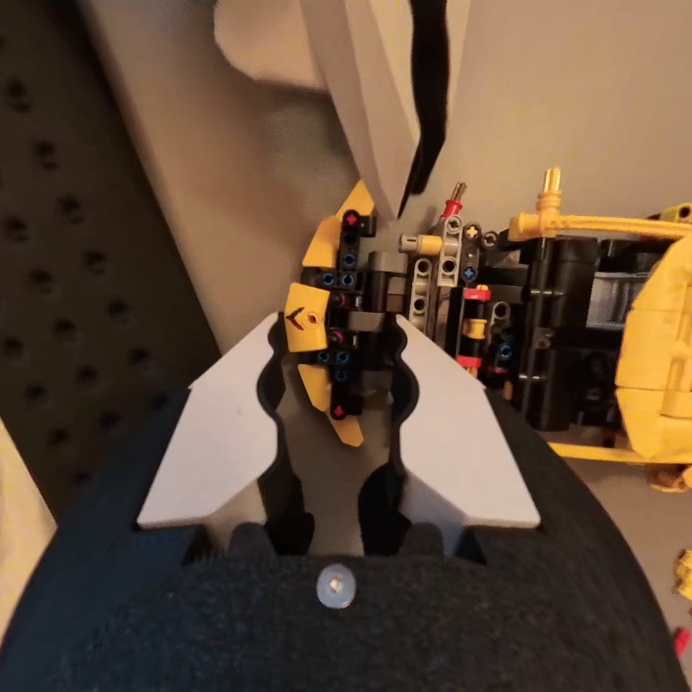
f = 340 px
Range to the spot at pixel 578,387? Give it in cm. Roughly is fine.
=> approximately 12 cm
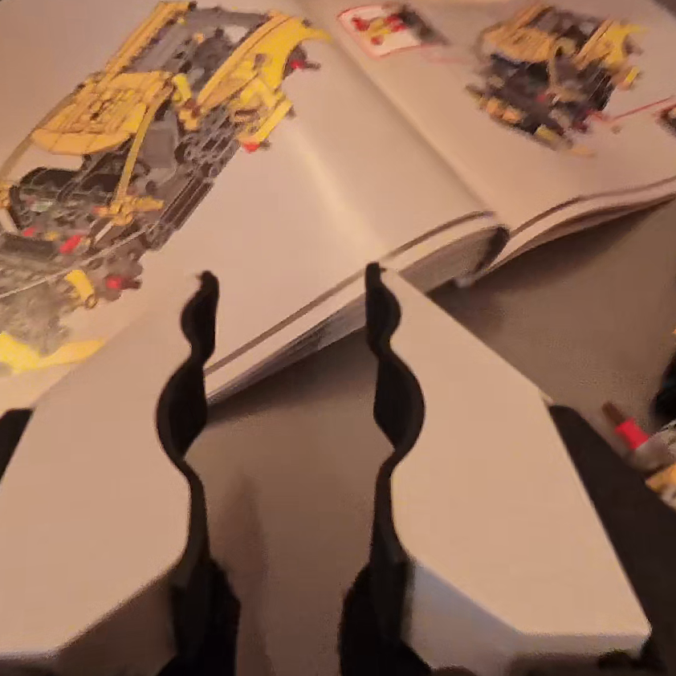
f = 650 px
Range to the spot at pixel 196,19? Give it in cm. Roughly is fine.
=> approximately 24 cm
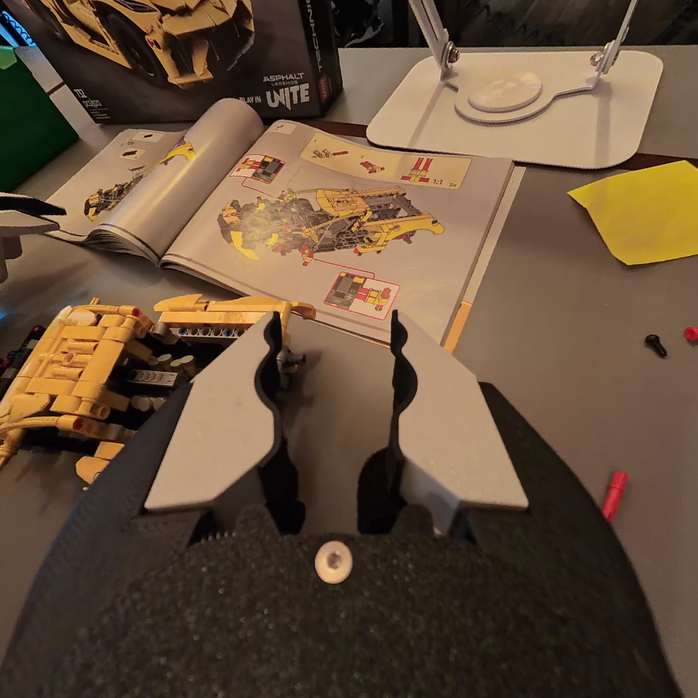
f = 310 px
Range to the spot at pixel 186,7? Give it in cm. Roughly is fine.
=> approximately 30 cm
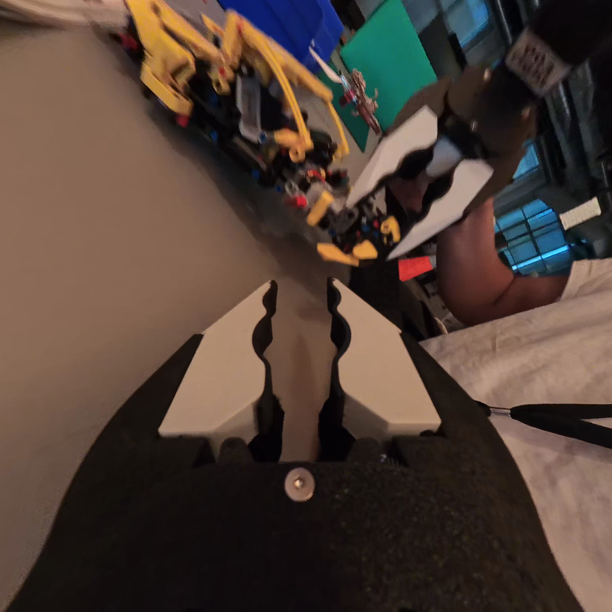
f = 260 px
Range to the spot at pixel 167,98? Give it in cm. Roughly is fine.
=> approximately 16 cm
